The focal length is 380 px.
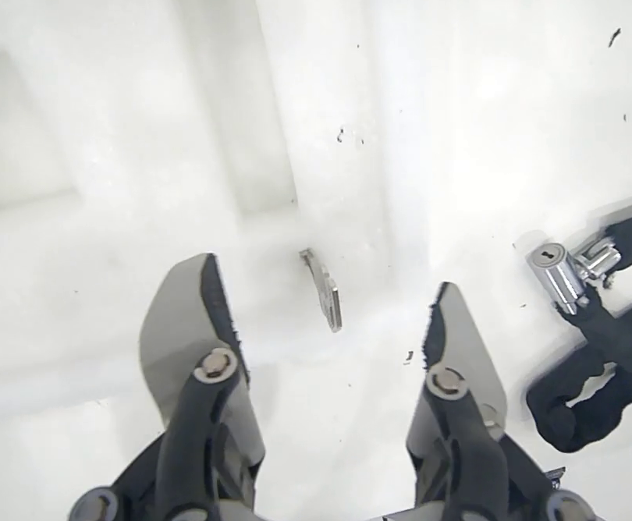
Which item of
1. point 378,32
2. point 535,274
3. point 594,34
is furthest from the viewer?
point 535,274

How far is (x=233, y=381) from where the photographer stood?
9.1cm

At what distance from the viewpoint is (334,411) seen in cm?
24.8

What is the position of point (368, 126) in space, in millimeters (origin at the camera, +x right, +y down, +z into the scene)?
(17, -44, 125)

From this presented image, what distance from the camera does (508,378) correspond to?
0.832 feet

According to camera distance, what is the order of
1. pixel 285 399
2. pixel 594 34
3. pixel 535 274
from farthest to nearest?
pixel 285 399, pixel 535 274, pixel 594 34

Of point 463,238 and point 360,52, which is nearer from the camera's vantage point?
point 360,52

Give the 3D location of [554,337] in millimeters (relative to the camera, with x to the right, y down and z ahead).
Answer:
(161, 51, 238)

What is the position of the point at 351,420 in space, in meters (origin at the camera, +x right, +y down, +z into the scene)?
(0.025, 0.114, 0.256)

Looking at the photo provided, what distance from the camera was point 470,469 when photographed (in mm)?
68

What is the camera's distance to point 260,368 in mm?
221

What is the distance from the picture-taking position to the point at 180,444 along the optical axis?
0.246 ft

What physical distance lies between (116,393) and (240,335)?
0.060 meters

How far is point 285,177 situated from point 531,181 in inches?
4.96

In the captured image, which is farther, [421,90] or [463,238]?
[463,238]

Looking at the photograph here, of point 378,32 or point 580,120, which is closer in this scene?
point 378,32

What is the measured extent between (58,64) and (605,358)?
32.3cm

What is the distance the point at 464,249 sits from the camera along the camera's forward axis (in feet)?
0.643

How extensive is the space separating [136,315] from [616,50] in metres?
0.232

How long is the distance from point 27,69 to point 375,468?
12.52 inches

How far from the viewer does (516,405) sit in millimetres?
272

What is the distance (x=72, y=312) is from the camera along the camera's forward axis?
147 millimetres

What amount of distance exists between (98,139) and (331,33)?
0.259 ft
